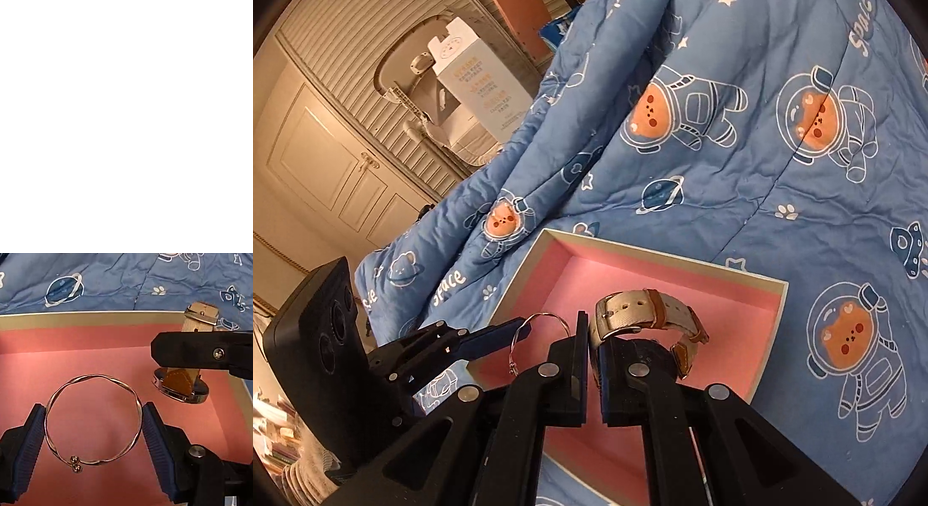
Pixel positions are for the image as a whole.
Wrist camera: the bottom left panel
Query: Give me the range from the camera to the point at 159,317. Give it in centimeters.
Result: 19.5 centimeters
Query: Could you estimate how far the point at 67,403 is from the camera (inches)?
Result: 7.1 inches
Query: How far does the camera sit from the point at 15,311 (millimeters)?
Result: 215 millimeters
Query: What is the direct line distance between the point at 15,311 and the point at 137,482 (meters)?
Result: 0.201 meters
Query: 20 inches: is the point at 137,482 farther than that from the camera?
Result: No
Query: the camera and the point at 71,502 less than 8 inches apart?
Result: Yes
